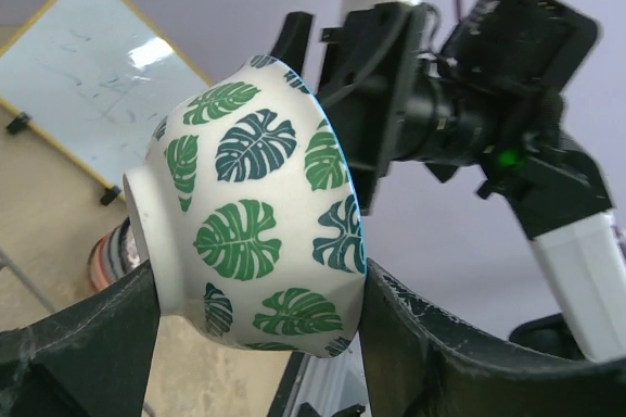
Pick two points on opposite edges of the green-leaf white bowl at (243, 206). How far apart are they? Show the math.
Physical size: about 9.2 cm
Edges: (209, 89), (282, 350)
Apparent size = sqrt((282 - 209)^2 + (350 - 89)^2) = 271 px
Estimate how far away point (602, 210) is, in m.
0.286
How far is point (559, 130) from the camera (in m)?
0.272
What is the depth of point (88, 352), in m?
0.084
